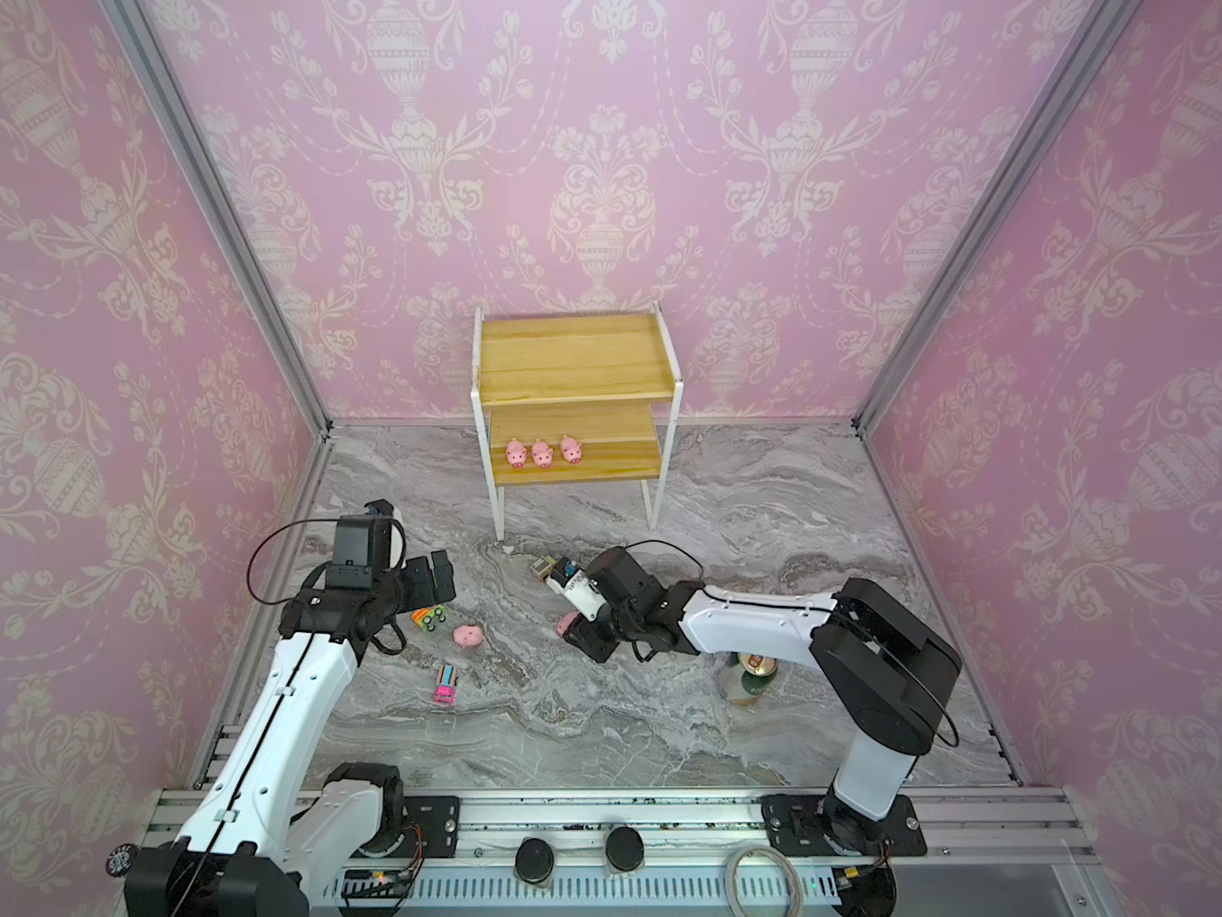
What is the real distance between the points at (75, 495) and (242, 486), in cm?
33.0
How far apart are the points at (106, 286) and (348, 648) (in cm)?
55.9
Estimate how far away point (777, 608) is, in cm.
56.1
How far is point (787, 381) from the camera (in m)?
1.20
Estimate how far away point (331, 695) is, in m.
0.52
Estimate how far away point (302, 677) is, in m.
0.49
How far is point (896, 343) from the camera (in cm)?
111.6
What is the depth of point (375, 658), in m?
0.91
